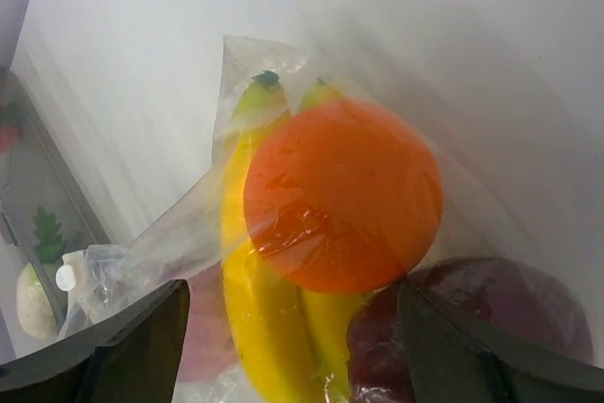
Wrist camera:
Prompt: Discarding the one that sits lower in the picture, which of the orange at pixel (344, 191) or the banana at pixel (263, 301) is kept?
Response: The orange.

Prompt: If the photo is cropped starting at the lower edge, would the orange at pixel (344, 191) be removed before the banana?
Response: No.

